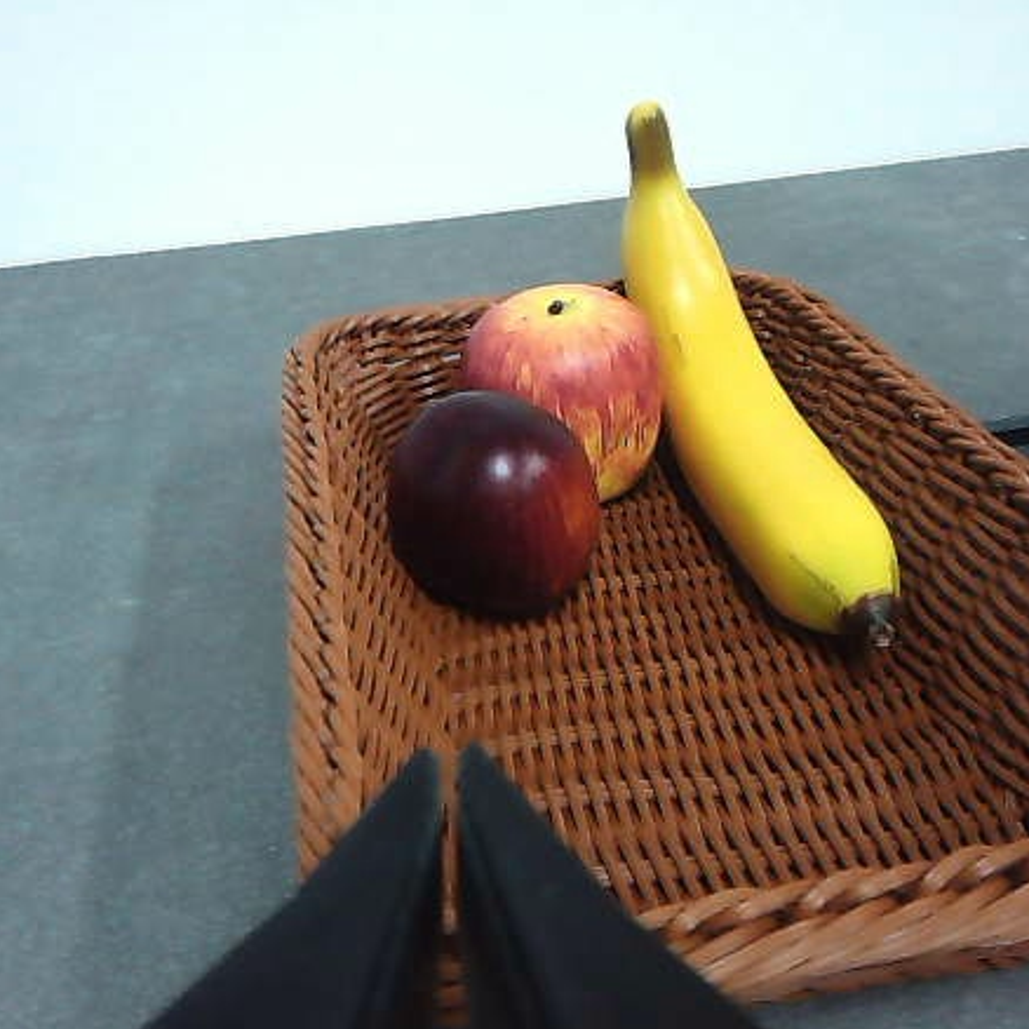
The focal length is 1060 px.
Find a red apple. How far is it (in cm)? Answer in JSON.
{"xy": [569, 377], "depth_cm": 33.9}
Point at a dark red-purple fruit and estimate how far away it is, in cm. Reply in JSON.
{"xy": [494, 499], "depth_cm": 29.7}
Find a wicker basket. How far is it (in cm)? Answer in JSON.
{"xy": [997, 663], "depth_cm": 26.8}
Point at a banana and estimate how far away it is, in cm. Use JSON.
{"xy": [750, 428], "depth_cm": 32.9}
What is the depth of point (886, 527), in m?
0.314
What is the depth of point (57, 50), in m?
0.615
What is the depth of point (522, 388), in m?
0.341
